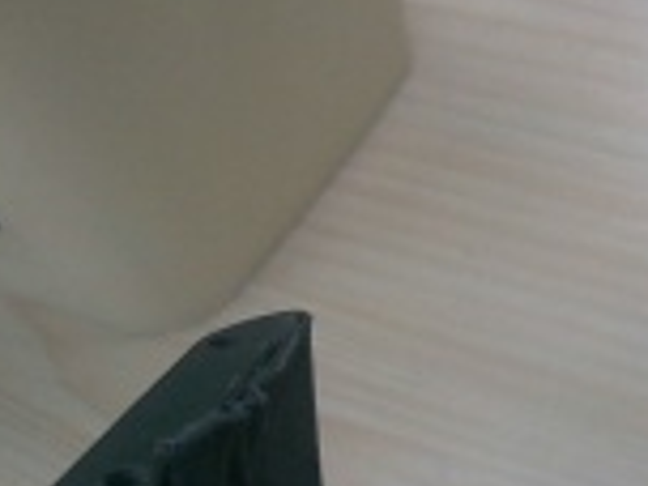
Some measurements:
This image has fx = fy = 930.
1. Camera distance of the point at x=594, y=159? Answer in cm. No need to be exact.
27
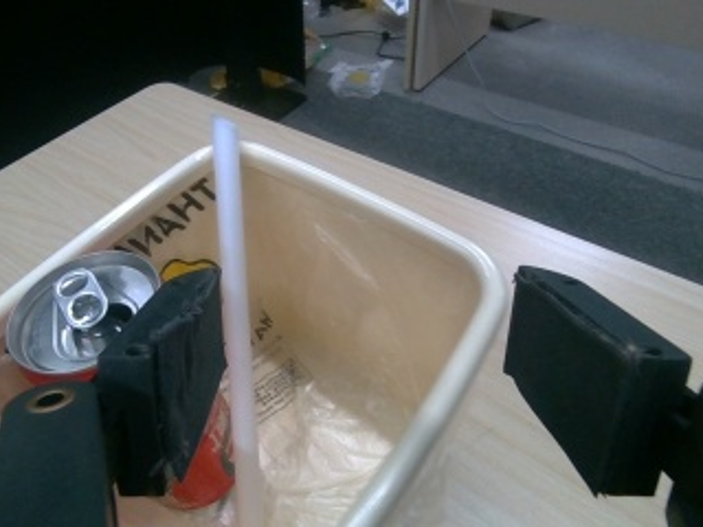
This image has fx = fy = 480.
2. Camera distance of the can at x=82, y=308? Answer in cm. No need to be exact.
16
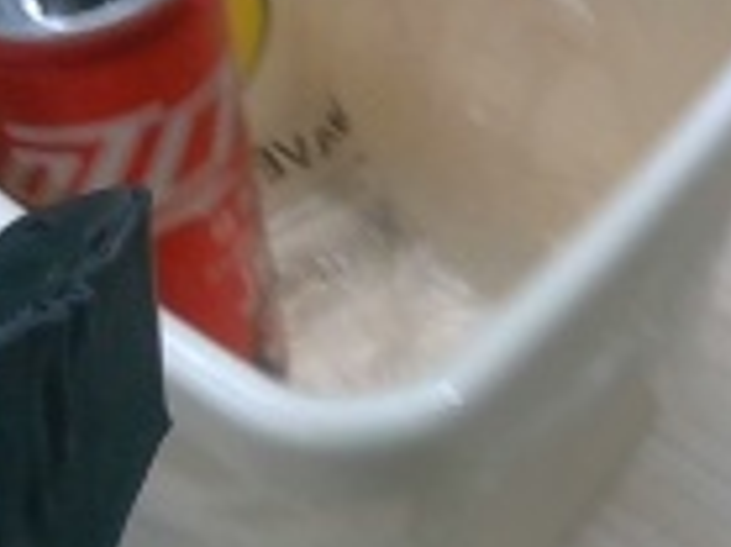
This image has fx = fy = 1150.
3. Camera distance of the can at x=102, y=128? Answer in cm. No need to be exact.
22
